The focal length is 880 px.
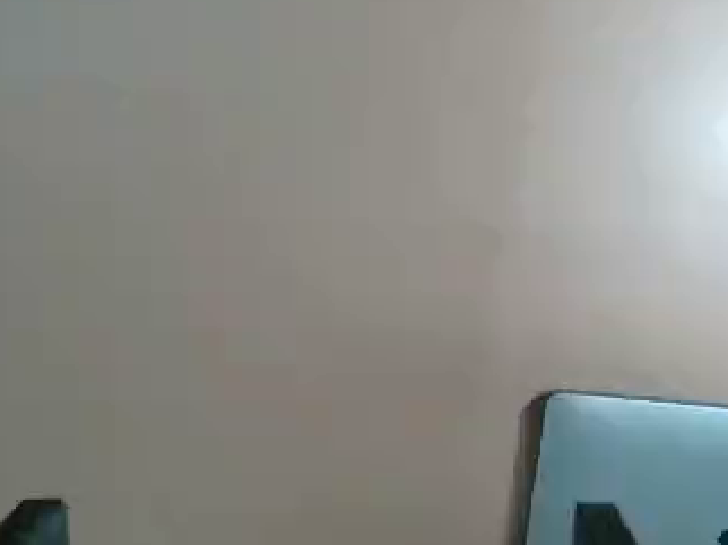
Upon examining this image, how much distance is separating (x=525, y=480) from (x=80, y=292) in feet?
1.110

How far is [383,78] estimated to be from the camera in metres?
0.583

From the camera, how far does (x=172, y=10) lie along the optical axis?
57.3cm

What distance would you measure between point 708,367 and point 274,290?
31.0cm

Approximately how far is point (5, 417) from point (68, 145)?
0.640ft

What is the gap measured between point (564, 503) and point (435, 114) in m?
0.286

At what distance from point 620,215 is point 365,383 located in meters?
0.211

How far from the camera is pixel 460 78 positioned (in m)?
0.584

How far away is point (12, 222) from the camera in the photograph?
0.594 m

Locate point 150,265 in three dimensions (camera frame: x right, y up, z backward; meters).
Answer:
(-0.146, 0.005, -0.601)

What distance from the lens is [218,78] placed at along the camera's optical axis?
58.1 centimetres

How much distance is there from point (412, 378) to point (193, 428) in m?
0.157

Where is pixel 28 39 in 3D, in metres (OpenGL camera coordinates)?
(-0.222, 0.155, -0.574)

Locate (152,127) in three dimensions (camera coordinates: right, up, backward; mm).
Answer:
(-142, 97, -586)

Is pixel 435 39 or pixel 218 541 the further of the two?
pixel 218 541

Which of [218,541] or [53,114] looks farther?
[218,541]

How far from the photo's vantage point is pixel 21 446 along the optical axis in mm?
620

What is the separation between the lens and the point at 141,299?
605 mm

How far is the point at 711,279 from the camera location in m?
0.610

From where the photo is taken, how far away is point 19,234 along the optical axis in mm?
596

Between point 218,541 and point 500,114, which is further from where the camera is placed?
point 218,541
